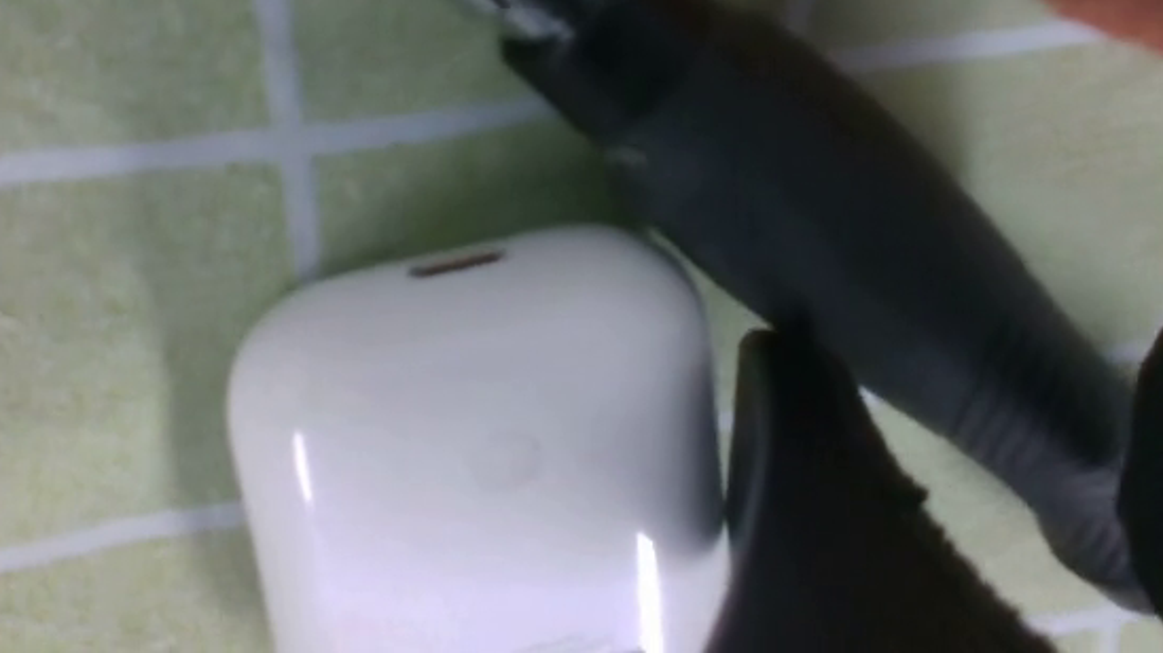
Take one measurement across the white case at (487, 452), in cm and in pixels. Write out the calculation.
Actual span ~ 4.1 cm
Opposite edges: (238, 474), (715, 432)
Span in the image = sqrt((715 - 238)**2 + (474 - 432)**2) = 479 px
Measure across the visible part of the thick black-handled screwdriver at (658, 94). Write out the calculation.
Actual span ~ 1.6 cm
Opposite edges: (606, 158), (728, 12)
Span in the image = sqrt((728 - 606)**2 + (158 - 12)**2) = 190 px
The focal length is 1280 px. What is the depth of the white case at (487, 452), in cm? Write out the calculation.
Distance = focal length * actual span / span in the image = 1280 * 4.1 / 479 = 11.0 cm
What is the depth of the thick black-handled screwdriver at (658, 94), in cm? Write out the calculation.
Distance = focal length * actual span / span in the image = 1280 * 1.6 / 190 = 10.8 cm
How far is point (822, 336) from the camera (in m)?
0.113
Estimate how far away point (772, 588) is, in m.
0.068
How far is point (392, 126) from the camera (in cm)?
11.3
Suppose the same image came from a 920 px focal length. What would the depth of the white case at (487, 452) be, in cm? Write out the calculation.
Distance = focal length * actual span / span in the image = 920 * 4.1 / 479 = 7.9 cm
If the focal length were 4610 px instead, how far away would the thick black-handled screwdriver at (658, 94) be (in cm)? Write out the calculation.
Distance = focal length * actual span / span in the image = 4610 * 1.6 / 190 = 38.8 cm
